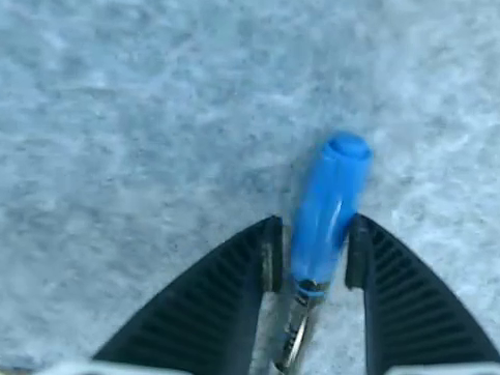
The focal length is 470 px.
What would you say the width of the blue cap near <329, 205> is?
0.5 in
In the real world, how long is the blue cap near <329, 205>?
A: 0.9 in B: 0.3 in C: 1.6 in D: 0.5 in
C
